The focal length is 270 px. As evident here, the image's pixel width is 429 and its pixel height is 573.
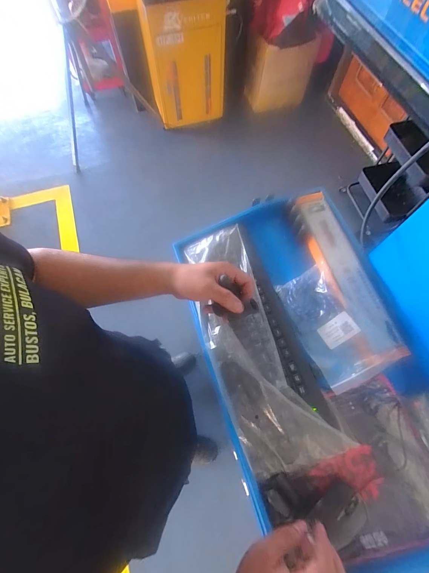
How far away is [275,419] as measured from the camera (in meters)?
0.426

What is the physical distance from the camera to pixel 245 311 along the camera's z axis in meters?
0.377

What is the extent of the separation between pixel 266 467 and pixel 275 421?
0.222 feet

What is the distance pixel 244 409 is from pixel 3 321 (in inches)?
14.28

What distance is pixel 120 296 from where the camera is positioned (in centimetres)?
41.7

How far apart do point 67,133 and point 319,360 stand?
2.511m

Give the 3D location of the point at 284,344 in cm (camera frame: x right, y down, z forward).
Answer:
(12.4, 10.2, 47.2)

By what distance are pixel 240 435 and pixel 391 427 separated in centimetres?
24.0

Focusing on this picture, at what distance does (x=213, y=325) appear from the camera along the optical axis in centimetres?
48.8

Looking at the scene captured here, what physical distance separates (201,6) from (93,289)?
89.81 inches

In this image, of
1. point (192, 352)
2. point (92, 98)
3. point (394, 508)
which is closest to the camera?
point (394, 508)

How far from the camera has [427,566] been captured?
0.348 metres

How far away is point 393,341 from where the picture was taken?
17.59 inches

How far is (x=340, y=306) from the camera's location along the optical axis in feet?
1.566

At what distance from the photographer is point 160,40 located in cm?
165.9

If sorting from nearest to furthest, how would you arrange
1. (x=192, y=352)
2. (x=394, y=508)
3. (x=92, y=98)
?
1. (x=394, y=508)
2. (x=192, y=352)
3. (x=92, y=98)

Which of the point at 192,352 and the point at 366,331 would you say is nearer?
the point at 366,331

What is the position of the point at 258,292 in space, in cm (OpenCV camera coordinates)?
(8.2, 1.2, 50.3)

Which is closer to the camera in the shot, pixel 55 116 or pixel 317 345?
pixel 317 345

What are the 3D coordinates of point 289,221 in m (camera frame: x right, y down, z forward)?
(0.154, -0.134, 0.549)

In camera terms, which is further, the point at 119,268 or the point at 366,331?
the point at 366,331

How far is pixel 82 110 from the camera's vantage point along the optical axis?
2.154 m

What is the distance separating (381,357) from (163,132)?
2.225m
